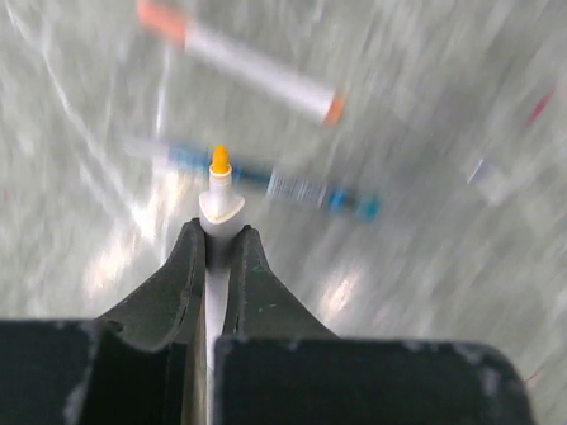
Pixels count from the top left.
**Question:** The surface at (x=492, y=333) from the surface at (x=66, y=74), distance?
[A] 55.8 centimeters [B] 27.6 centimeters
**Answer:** [B] 27.6 centimeters

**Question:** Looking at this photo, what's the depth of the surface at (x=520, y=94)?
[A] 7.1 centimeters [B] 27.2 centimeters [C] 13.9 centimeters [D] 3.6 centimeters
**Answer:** [B] 27.2 centimeters

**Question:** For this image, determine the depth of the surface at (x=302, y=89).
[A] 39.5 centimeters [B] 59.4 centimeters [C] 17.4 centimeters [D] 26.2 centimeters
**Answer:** [D] 26.2 centimeters

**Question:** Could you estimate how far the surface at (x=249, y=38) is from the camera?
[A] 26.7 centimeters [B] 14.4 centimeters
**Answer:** [A] 26.7 centimeters

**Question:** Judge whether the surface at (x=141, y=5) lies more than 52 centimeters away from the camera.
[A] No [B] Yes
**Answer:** [A] No

